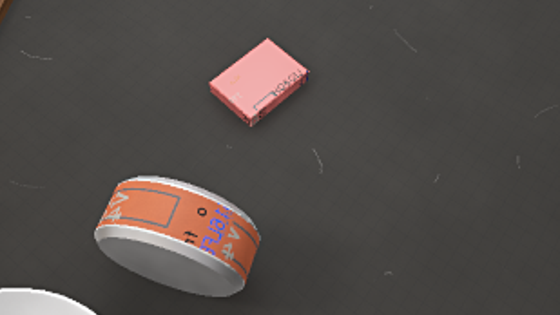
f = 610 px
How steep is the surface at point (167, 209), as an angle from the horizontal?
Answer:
0°
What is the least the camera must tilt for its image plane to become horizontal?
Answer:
27°
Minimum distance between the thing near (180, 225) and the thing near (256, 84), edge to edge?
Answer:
8.4cm
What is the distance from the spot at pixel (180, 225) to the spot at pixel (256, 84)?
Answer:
15.3cm
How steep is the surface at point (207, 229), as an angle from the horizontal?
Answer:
31°
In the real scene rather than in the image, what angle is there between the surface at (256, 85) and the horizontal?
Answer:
0°
